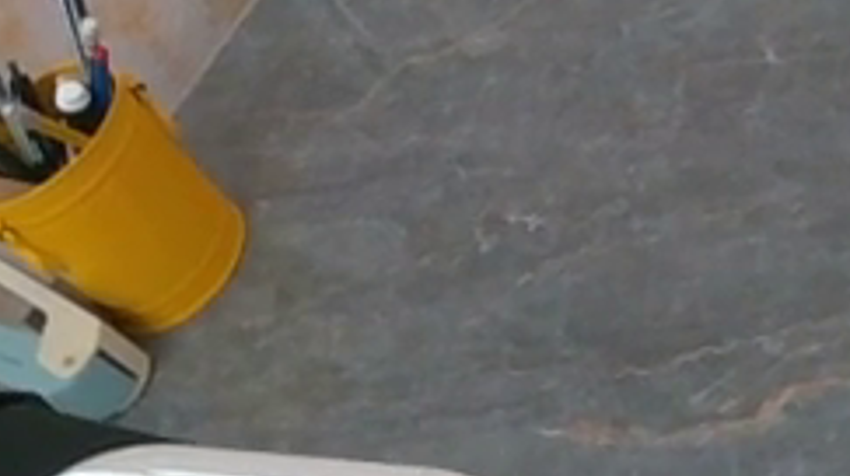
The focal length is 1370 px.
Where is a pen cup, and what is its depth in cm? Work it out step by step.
Pixel: (138, 229)
Edge pixels: (42, 268), (188, 154)
Size in the image = sqrt((188 - 42)**2 + (268 - 154)**2) = 185 px
Actual size ~ 9.2 cm
Depth = focal length * actual size / size in the image = 1370 * 9.2 / 185 = 68.1 cm
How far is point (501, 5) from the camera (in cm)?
76.8
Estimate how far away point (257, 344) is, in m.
0.683
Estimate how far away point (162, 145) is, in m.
0.686
